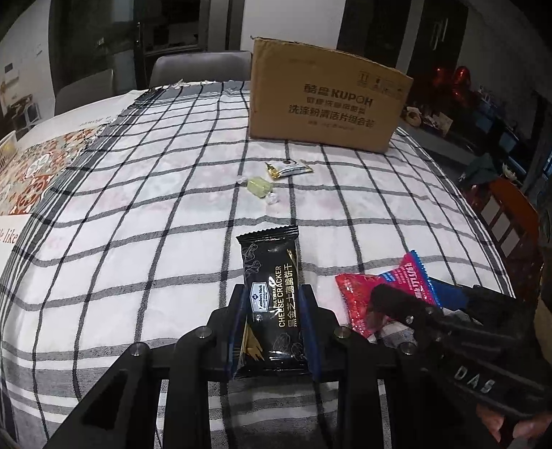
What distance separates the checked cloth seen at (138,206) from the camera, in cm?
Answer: 20.2 centimetres
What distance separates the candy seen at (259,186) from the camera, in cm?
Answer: 22.6 centimetres
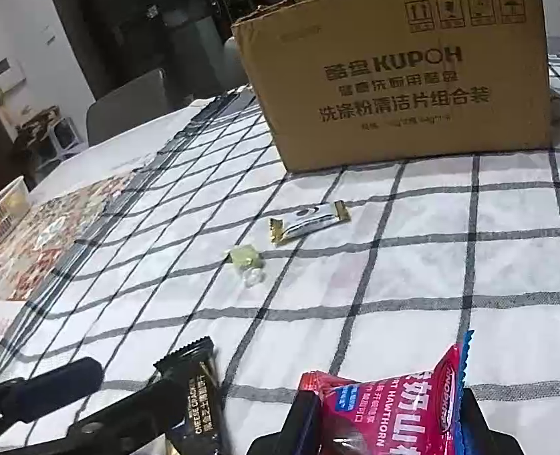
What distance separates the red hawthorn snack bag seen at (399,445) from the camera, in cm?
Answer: 8.6 centimetres
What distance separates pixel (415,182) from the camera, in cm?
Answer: 29.9 centimetres
